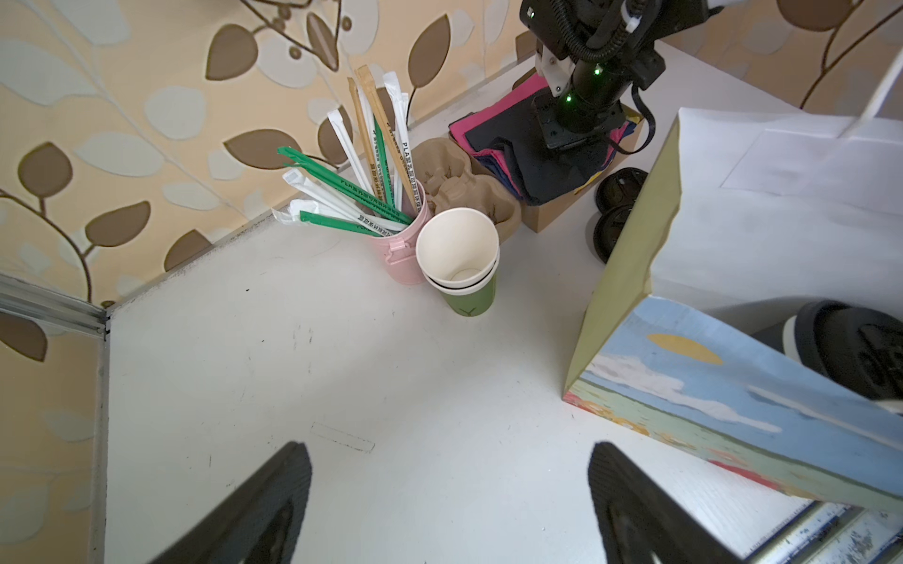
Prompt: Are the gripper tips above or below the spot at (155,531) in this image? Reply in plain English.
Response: In the image, the gripper tips are above the spot at (155,531).

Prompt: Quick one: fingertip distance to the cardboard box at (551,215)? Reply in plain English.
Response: roughly 40.9 cm

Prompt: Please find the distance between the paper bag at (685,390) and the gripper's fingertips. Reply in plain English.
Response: About 16.7 cm.

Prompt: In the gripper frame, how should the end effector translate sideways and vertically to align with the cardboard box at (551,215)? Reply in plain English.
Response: The gripper should go 15.0 cm right and 3.4 cm down.

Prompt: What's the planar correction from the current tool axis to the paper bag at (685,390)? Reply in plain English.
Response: To center the paper bag at (685,390) on the tool axis, the gripper moves 14.0 cm right and 5.0 cm down.

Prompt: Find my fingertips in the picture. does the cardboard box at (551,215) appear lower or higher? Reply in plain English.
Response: In the picture, the cardboard box at (551,215) appears higher than the fingertips.

